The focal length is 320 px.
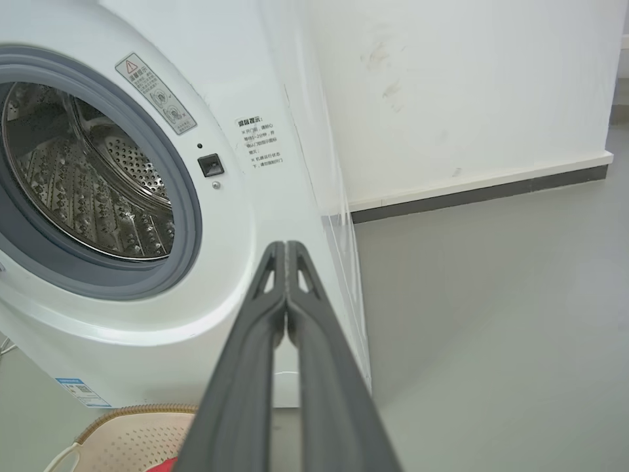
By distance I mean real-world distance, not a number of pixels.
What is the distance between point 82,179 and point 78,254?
0.904 ft

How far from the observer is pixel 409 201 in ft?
3.262

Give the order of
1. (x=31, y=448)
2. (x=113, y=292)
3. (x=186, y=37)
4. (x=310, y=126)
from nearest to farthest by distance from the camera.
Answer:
(x=186, y=37)
(x=310, y=126)
(x=113, y=292)
(x=31, y=448)

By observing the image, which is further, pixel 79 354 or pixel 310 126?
pixel 79 354

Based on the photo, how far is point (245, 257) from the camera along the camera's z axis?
393 millimetres

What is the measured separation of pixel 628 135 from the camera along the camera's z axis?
106.8cm

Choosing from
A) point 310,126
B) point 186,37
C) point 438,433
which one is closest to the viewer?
point 186,37

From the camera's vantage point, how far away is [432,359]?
630 millimetres

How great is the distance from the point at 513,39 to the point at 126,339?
1004 millimetres

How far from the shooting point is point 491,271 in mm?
772

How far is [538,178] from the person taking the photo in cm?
93.5

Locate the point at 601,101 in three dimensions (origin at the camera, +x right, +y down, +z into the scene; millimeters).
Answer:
(693, -324, 819)

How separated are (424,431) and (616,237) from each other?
2.040 feet

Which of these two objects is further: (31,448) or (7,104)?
(31,448)

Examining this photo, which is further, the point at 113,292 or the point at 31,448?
the point at 31,448

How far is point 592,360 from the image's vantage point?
21.90 inches

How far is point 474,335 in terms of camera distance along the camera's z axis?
0.649 metres

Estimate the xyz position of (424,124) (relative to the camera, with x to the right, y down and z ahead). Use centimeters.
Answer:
(28.5, -29.1, 87.4)

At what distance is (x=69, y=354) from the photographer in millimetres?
535

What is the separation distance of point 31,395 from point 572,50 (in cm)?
160.4

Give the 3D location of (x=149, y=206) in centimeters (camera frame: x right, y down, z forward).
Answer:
(-42.0, -7.5, 78.5)

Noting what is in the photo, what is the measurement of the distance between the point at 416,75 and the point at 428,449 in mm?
778

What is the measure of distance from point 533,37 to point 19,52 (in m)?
0.944
